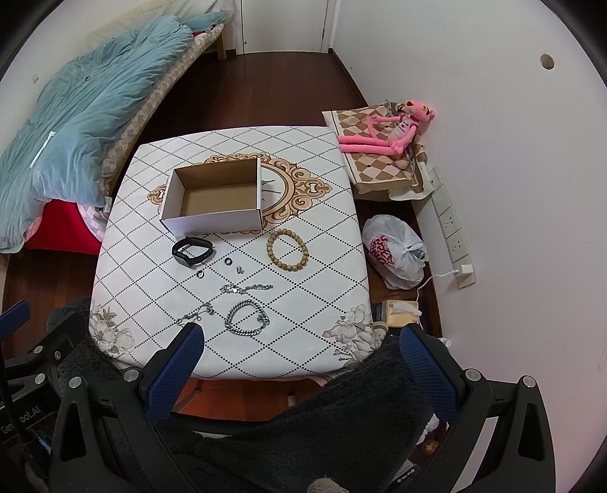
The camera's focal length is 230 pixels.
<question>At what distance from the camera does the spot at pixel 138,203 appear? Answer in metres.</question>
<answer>approx. 0.432m</answer>
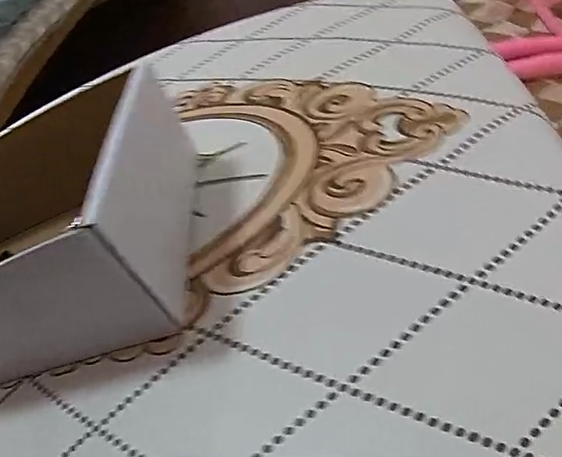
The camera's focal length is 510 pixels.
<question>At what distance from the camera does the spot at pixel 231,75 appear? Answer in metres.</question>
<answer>approx. 0.349m</answer>
